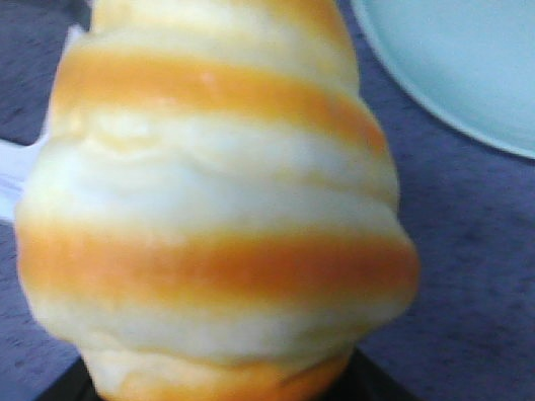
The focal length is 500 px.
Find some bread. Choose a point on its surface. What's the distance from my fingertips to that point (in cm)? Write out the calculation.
Where the fingertips would meet: at (220, 368), depth ≈ 11.7 cm
Bread: at (214, 243), depth ≈ 6.9 cm
Forward = object depth − fingertip depth = 6.9 − 11.7 = -4.8 cm
Right of the fingertips ≈ -0.2 cm
Down from the fingertips ≈ -3.0 cm
Distance = √(forward² + right² + down²) = √((-4.8)² + (-0.2)² + (-3.0)²) = 5.7 cm
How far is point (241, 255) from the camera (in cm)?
6.9
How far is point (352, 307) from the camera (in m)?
0.08
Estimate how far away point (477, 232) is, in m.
0.25
